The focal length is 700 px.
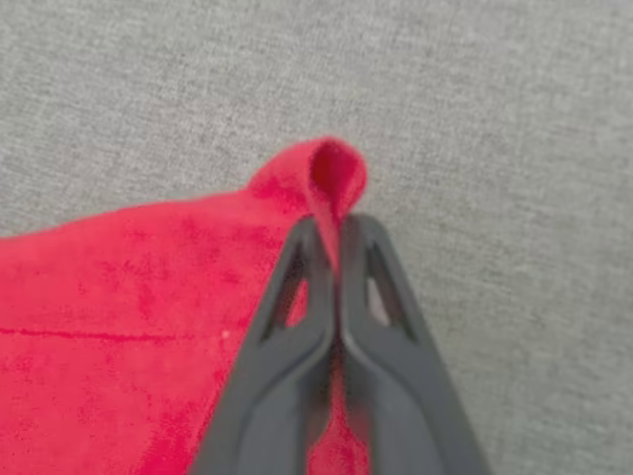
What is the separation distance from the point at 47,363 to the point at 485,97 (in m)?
0.136

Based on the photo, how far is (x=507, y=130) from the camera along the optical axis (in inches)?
7.51

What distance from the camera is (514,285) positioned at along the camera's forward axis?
178mm

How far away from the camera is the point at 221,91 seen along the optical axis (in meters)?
0.198

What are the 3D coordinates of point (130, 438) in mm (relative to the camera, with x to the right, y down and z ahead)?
(-44, 48, 168)

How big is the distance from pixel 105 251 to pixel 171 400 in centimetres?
4.1

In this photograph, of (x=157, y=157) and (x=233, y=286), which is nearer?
(x=233, y=286)

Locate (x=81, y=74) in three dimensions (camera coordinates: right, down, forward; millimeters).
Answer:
(-69, -48, 203)

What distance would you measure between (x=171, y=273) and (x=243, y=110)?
53 millimetres

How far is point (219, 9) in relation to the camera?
207mm

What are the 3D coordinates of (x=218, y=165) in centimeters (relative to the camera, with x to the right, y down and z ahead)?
(-2.7, -2.0, 19.2)

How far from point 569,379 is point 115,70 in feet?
0.493

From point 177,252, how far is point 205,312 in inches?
0.64

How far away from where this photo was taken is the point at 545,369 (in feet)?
0.565

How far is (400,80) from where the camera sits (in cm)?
19.7

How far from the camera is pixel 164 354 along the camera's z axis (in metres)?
0.173

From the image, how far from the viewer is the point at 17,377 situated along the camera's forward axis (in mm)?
175

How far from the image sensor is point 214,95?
0.198 m

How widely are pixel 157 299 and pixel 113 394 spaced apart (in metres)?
0.025
